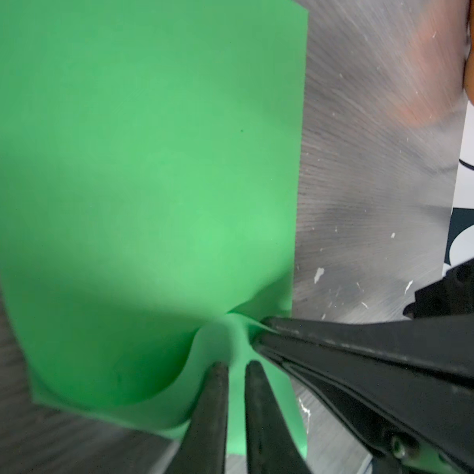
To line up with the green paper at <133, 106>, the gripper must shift left.
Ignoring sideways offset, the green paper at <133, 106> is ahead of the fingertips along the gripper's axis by 0.6cm.
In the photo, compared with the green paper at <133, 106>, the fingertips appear lower.
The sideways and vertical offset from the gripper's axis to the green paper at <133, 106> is 2.2cm to the left and 8.4cm up.
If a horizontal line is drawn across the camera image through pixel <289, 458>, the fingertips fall above it.
